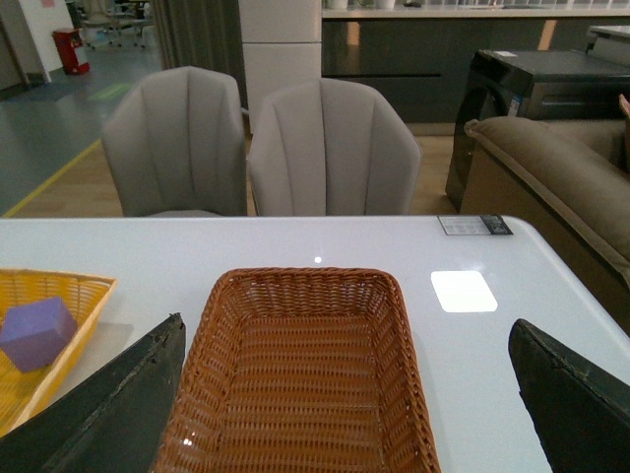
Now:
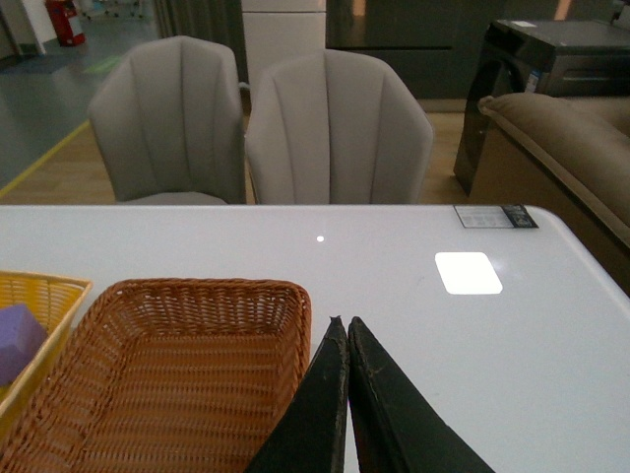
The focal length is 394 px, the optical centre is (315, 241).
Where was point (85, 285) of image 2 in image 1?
[111, 282]
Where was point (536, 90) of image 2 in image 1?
[518, 114]
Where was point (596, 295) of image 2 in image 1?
[564, 292]
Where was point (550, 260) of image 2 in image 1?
[524, 263]
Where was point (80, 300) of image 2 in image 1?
[107, 295]
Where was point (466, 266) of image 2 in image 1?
[448, 269]
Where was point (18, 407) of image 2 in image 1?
[58, 382]
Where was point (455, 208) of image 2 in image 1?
[438, 218]
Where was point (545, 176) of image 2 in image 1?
[527, 193]
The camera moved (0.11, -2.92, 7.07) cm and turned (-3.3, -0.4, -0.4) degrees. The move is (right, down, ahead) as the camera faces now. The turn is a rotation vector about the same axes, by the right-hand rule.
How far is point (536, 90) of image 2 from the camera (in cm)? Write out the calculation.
Match in image 1: (518, 114)
Lens distortion: small
Without the rotation = (518, 114) rotated by (3.3, 0.4, 0.4) degrees = (527, 89)
Disparity in x = 527 - 536 = -9 px, too small to triangulate
Depth ~ 151.3 cm
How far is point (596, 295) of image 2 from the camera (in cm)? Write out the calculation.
Match in image 1: (564, 292)
Lens distortion: small
Without the rotation = (564, 292) rotated by (3.3, 0.4, 0.4) degrees = (566, 271)
Disparity in x = 566 - 596 = -30 px
Pixels from centre = 566 - 315 = 251 px
Depth = (focal length * move right - pixels from centre * move ahead) / disparity = (394 * 0.11 - 251 * 7.07) / (-30) = (43.34 - 1774.57) / (-30) = -1731.23 / (-30) = 57.7 cm
